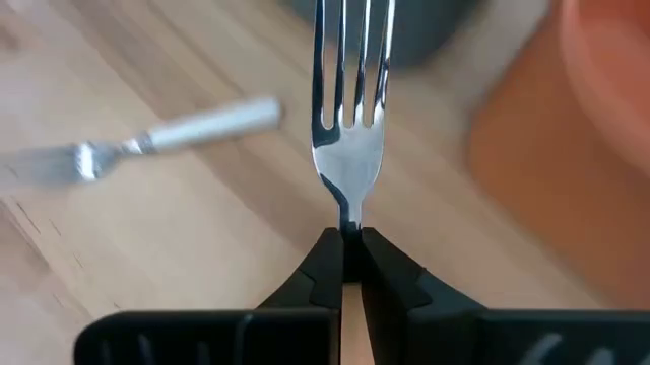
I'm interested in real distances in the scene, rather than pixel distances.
<question>How far off is point (x=70, y=119) from point (x=186, y=181)? Round it.</question>
<answer>approx. 0.09 metres</answer>
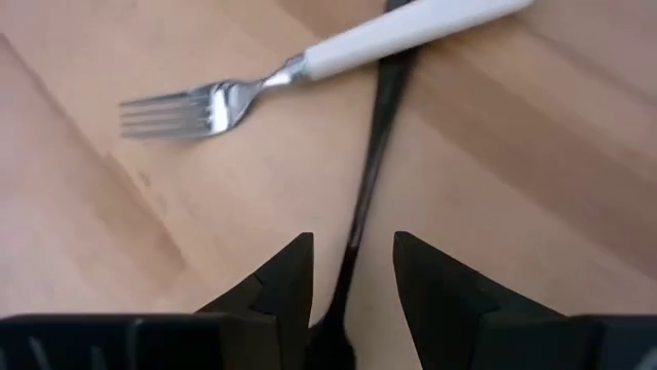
<question>How far off is point (x=447, y=101) from point (x=603, y=178)? Round it.</question>
<answer>approx. 0.06 metres</answer>
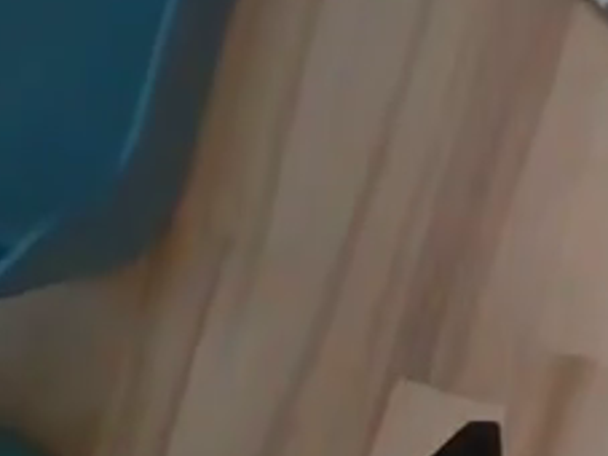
<question>How far off is point (x=170, y=425) from point (x=226, y=425)? Round it.</question>
<answer>approx. 0.02 metres</answer>
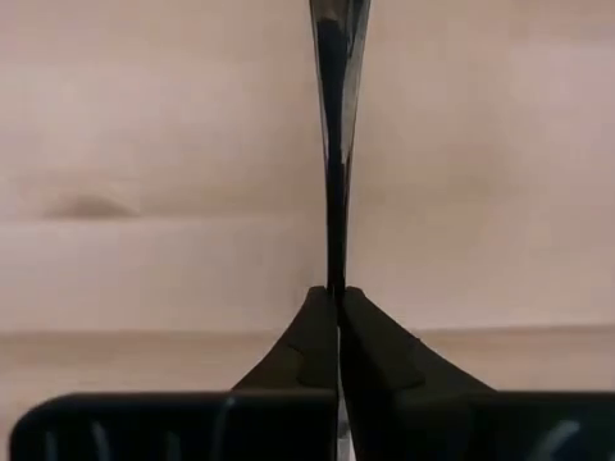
<question>How far off is point (x=221, y=329) from point (x=397, y=383)? Round it.</question>
<answer>approx. 0.10 metres</answer>
